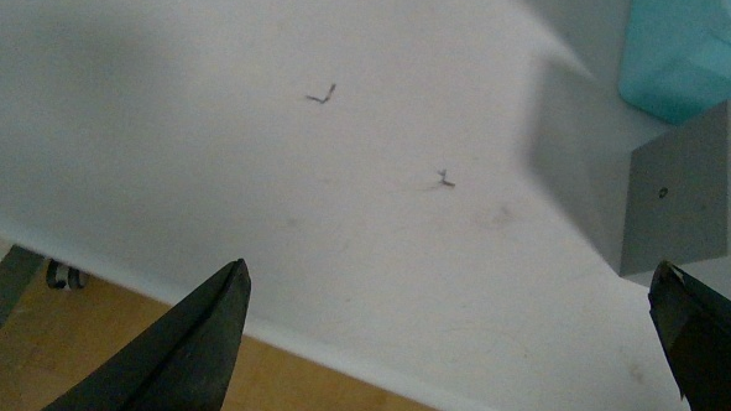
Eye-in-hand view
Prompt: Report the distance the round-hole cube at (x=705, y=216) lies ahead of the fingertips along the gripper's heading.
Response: The round-hole cube at (x=705, y=216): 12.5 centimetres.

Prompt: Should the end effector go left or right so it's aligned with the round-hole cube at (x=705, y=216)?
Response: That's right.

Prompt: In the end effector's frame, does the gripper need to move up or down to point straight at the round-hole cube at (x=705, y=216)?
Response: The gripper should go down.

